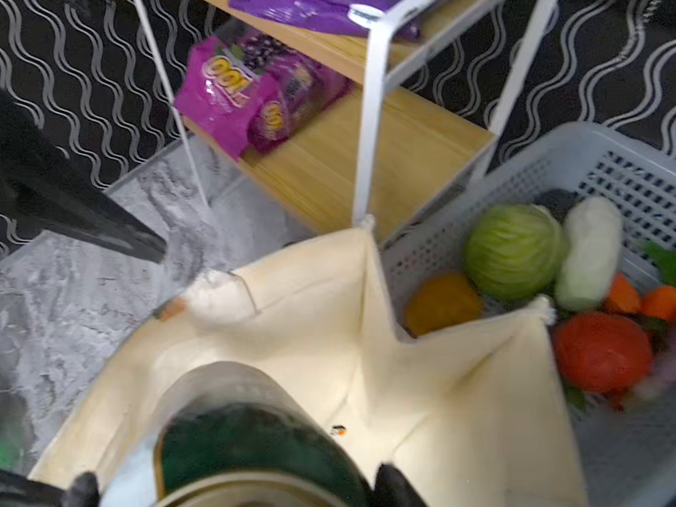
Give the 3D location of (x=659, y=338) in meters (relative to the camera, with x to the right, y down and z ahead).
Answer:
(0.295, 0.077, 0.483)

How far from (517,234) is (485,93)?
9.55 inches

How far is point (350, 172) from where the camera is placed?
429 millimetres

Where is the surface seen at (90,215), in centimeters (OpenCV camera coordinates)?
(-8.5, -1.3, 12.6)

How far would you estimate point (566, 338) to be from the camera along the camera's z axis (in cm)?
45.6

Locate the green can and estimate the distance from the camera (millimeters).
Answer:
(260,444), 74 millimeters

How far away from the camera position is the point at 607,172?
56.4 cm

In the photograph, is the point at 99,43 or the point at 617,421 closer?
the point at 617,421

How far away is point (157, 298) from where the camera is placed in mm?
517

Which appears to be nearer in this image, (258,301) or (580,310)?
(258,301)

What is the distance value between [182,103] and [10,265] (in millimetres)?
373

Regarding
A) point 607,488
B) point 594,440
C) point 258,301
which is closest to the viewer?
point 258,301

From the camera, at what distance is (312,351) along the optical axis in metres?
0.316

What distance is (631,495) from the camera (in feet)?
1.183

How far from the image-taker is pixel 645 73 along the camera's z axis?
0.506 meters

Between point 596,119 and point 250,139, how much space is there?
39.8 centimetres

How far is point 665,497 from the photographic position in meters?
0.357

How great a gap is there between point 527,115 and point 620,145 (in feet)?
0.343
